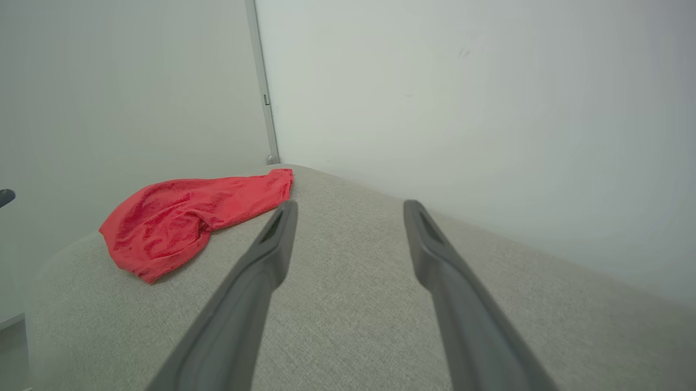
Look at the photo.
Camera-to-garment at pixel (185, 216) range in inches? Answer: I'd say 14.6 inches.
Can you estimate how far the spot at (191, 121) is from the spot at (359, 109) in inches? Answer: I get 19.8 inches.
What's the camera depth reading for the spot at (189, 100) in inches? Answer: 30.0 inches or so.
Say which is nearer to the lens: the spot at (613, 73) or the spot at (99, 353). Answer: The spot at (99, 353), it seems.
